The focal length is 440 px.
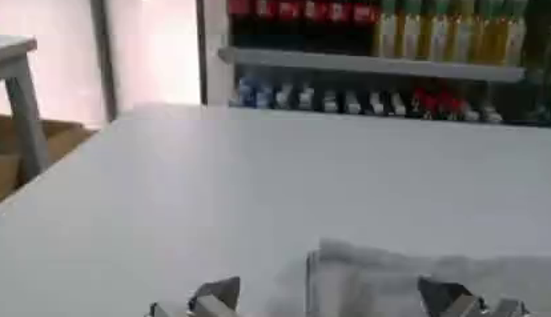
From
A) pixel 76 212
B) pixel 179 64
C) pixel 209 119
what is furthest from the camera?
pixel 179 64

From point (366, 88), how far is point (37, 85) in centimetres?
159.2

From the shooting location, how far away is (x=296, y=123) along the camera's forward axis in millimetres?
531

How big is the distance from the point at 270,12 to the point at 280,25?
0.05m

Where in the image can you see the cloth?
(518,295)

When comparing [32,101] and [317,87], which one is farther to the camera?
[317,87]

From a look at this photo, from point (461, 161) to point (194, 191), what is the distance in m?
0.27

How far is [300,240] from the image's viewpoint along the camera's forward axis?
0.30 meters

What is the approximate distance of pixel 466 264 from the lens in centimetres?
27.4

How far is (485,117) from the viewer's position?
4.329ft

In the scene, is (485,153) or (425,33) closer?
(485,153)

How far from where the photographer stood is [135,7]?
1958mm

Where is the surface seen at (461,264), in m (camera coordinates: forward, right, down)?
(0.274, 0.120, 0.069)

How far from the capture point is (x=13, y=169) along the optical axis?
5.804ft

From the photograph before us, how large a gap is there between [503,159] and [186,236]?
0.34 m

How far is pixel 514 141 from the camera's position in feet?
1.63

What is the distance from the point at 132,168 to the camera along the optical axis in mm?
406

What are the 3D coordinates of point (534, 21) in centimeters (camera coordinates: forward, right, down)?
(118.3, 71.8, -37.9)
